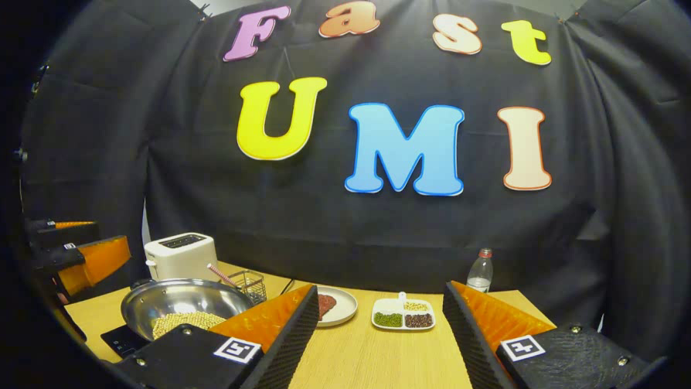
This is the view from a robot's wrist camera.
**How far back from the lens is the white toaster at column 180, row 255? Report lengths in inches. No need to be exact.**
21 inches

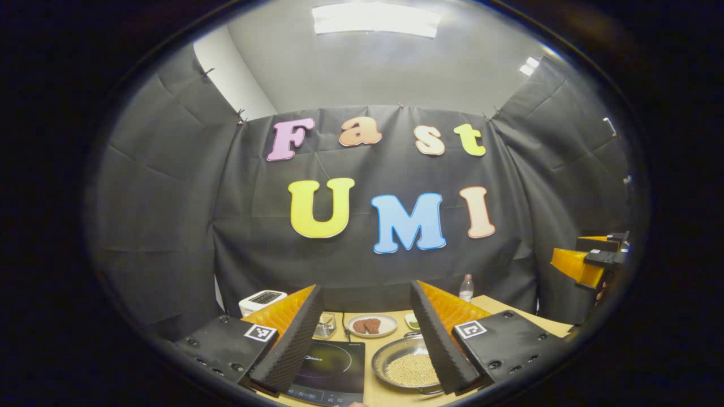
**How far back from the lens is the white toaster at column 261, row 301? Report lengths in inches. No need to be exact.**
21 inches

